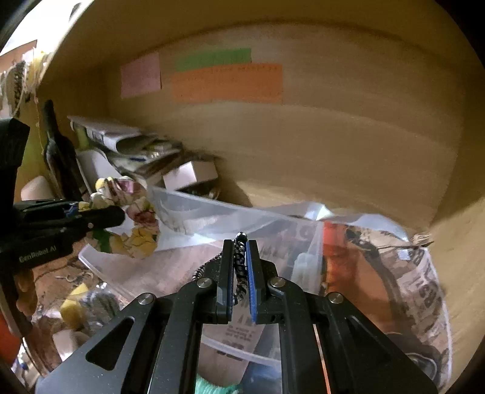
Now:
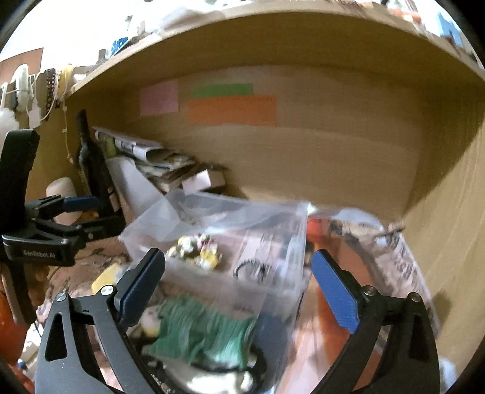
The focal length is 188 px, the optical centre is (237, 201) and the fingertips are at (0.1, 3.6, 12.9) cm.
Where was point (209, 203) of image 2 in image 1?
[195, 204]
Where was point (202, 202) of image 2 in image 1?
[186, 203]
